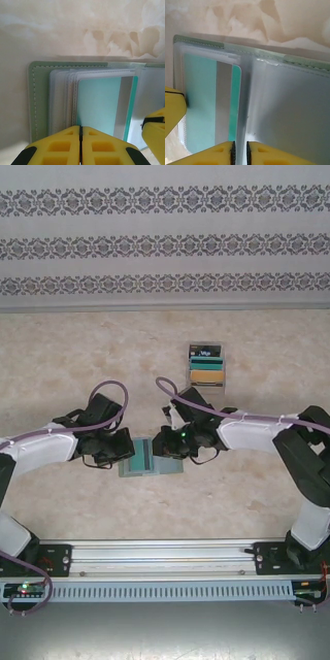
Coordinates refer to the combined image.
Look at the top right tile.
Can you tell me how I should move the hand, sideways, vertically and forward or back, to get to the teal credit card seen at <200, 93> (inches)? Just the number. Use signs: + is left and down and forward. -> 1.2, -0.5, 1.6
